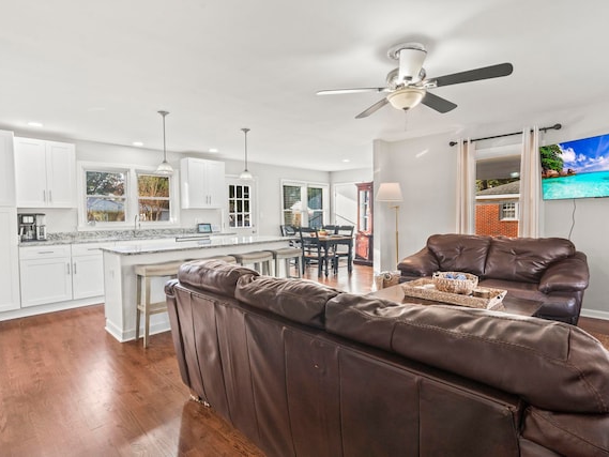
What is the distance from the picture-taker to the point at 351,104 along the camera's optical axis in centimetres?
367

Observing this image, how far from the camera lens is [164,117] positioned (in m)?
4.01

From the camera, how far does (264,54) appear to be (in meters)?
2.51

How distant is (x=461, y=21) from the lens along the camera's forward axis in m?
2.12

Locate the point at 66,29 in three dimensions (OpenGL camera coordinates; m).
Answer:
(-1.50, 1.26, -2.14)

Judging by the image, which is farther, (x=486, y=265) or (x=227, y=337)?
(x=486, y=265)

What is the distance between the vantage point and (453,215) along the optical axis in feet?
16.4

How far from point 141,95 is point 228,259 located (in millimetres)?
1851

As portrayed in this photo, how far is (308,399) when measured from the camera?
123 cm

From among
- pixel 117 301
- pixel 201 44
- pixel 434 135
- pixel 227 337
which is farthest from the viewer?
pixel 434 135

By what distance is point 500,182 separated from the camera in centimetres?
466

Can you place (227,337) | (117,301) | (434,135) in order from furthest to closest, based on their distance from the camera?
(434,135) > (117,301) > (227,337)

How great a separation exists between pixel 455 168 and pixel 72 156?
17.9ft

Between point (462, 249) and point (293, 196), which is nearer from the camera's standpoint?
point (462, 249)

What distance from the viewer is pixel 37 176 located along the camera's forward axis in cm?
447

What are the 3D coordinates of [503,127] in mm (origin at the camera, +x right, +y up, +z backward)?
(2637, 1333, -4528)

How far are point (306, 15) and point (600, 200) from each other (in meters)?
3.94

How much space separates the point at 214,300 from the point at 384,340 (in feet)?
3.18

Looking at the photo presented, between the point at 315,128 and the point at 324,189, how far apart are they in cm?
456

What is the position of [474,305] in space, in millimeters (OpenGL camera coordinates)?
(1164, -527, -2337)

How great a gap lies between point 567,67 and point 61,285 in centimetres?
596

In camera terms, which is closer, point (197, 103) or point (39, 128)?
point (197, 103)

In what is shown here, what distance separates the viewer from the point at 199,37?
89.1 inches
